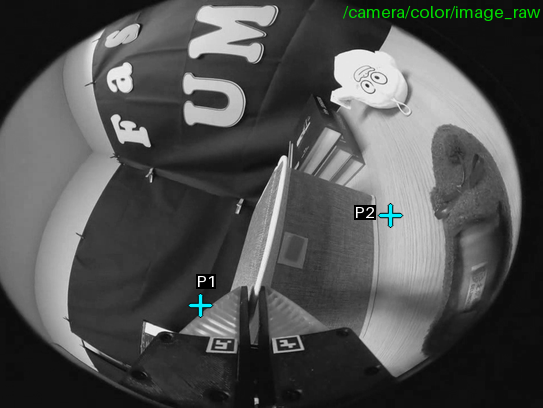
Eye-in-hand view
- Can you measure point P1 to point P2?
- 104.9 centimetres
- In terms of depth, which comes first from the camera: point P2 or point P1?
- point P2
